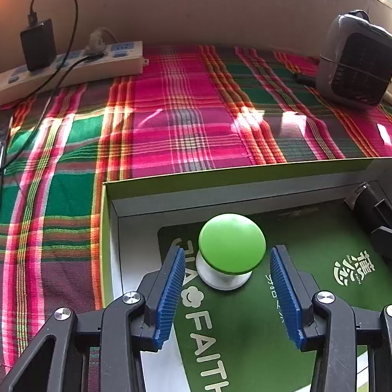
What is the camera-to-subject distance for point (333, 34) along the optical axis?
22.0 cm

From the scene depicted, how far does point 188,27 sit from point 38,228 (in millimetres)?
384

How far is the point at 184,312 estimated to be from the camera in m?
0.122

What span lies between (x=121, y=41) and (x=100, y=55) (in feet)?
0.374

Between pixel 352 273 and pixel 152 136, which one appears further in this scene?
pixel 152 136

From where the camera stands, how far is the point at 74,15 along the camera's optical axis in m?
0.284

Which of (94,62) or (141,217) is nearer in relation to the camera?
(141,217)

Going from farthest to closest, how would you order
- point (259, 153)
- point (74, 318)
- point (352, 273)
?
point (259, 153) > point (352, 273) > point (74, 318)

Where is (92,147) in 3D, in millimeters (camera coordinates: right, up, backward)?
(-90, 41, -191)

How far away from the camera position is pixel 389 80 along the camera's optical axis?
0.749ft

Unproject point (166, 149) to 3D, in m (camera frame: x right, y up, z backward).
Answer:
(-0.025, 0.038, -0.197)

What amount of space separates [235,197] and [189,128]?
0.293ft

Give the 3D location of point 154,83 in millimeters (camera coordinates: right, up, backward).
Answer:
(-53, 135, -265)

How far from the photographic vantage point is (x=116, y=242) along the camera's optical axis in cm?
13.7

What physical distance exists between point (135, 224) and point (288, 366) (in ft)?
0.418

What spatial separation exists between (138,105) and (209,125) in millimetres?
81

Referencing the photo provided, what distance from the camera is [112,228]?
0.438 ft

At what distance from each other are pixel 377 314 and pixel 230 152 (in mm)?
166

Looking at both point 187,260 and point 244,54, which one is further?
point 244,54

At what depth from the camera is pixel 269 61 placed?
0.346 m

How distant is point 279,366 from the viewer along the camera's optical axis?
10.3cm

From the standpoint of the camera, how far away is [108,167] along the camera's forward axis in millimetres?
181

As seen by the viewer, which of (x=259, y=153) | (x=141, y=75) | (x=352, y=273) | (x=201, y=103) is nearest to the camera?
(x=352, y=273)
